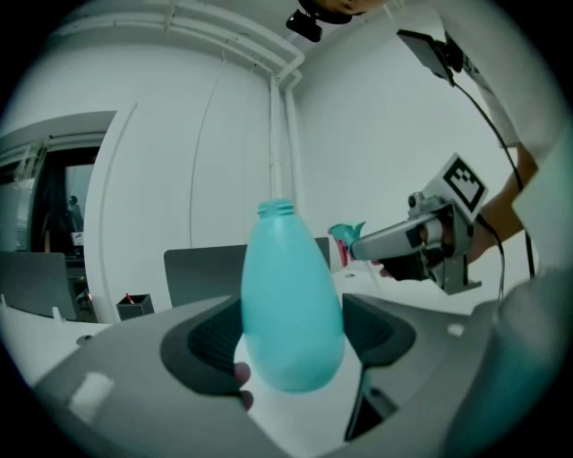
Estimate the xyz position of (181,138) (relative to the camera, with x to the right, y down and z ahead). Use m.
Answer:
(-0.604, -0.508, 0.559)

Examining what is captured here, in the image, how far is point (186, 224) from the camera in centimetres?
58.2

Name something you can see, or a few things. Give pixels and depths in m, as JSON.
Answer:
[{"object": "teal spray bottle", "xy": [292, 304], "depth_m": 0.080}]

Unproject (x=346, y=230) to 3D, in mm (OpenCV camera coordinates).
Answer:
(74, 3, 165)

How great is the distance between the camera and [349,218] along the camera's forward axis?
2.918 feet

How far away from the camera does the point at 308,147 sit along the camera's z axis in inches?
46.06

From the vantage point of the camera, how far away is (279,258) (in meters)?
0.088

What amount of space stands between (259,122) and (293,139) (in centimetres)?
32.5

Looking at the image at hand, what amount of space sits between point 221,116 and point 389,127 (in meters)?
1.157

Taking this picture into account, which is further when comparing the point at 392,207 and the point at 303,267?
the point at 392,207

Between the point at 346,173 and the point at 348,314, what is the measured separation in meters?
1.014

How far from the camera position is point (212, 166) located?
683 mm

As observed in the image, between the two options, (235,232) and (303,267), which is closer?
(303,267)

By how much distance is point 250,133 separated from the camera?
0.858 meters

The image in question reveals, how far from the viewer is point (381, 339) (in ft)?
0.192

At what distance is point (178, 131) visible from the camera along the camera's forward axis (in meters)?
0.544

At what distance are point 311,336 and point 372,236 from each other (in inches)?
4.51
